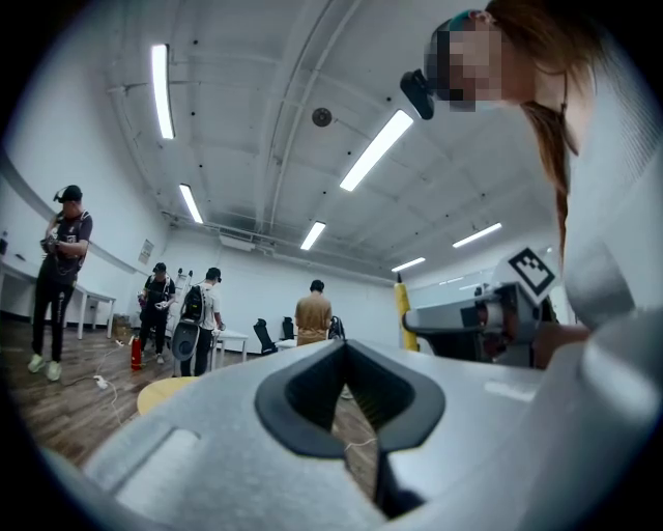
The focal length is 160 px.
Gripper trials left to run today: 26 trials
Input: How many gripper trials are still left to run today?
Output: 26 trials
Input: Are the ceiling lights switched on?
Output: Yes, they are
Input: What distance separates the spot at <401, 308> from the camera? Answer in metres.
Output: 0.17
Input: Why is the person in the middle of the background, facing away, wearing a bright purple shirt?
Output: That person's shirt is actually tan or brown, not purple.
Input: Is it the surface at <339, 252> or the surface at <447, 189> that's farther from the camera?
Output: surface at <339, 252>
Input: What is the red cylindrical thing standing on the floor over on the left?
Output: A fire extinguisher
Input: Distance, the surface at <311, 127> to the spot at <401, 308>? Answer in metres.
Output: 2.47
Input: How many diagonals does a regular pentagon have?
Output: A regular pentagon has five diagonals.
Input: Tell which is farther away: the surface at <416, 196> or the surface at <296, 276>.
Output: surface at <296, 276>
